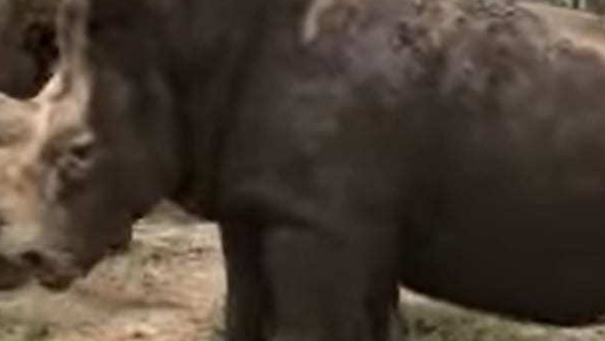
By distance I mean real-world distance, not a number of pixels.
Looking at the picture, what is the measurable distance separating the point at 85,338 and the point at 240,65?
1.60 m

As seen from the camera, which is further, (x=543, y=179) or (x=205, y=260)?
(x=205, y=260)

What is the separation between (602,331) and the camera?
8318 mm

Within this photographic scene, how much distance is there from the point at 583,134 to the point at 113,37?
1.55 m

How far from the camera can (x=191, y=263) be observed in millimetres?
9558

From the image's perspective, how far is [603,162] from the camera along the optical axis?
6.12 metres

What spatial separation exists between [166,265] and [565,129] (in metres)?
3.72

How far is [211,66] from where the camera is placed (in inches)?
234

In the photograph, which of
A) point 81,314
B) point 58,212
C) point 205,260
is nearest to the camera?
point 58,212

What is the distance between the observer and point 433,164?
5990 millimetres

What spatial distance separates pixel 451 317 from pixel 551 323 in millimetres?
1599

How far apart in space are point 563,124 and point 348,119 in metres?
0.75

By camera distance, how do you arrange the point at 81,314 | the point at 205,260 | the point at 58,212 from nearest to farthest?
the point at 58,212
the point at 81,314
the point at 205,260

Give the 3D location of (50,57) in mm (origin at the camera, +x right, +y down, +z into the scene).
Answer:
(-1021, -460, 7714)

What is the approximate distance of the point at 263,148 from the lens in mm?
5856

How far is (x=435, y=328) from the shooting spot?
7.65 metres

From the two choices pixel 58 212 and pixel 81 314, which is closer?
pixel 58 212

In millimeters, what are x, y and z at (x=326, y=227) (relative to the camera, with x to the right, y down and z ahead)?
(73, 175, 5788)

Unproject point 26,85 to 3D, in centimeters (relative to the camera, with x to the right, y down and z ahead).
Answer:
(-116, -36, 801)

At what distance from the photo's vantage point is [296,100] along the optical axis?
586 cm

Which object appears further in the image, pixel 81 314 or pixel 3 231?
pixel 81 314

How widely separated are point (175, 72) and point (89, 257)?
64 centimetres

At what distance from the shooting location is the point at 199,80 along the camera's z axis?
5.94m
